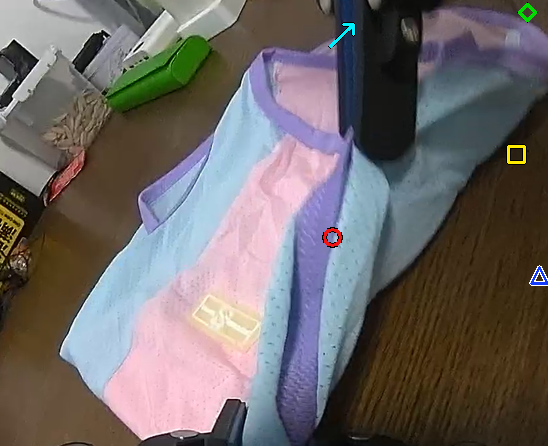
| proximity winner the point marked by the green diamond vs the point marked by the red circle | the point marked by the red circle |
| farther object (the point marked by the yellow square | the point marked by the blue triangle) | the point marked by the yellow square |
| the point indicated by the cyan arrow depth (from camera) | 0.127 metres |
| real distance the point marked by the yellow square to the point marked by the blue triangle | 0.056 metres |
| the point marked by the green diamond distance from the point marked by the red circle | 0.184 metres |
